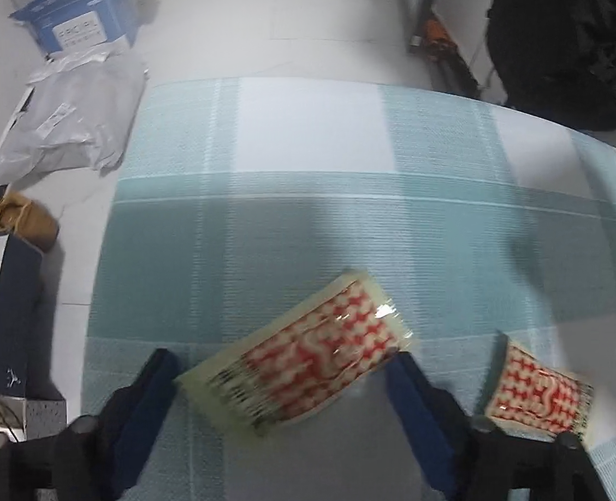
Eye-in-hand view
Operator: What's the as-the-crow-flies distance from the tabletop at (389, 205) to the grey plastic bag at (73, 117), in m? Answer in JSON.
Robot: {"answer_m": 0.666}
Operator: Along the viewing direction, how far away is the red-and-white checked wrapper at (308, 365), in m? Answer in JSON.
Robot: {"answer_m": 0.106}
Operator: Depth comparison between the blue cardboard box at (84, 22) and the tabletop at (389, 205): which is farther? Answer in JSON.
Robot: {"answer": "blue cardboard box"}
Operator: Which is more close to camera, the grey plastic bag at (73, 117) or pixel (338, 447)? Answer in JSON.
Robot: {"answer": "pixel (338, 447)"}
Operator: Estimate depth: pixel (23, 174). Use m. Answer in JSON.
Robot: {"answer_m": 0.508}
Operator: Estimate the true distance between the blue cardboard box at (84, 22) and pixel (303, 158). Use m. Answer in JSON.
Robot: {"answer_m": 0.989}
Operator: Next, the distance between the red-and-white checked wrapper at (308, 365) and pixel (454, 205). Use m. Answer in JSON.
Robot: {"answer_m": 0.096}
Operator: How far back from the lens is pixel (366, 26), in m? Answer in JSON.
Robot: {"answer_m": 0.854}
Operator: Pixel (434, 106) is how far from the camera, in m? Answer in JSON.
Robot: {"answer_m": 0.164}
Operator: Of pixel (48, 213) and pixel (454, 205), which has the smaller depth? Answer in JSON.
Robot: {"answer": "pixel (454, 205)"}
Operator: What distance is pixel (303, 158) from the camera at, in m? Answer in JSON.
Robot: {"answer_m": 0.146}
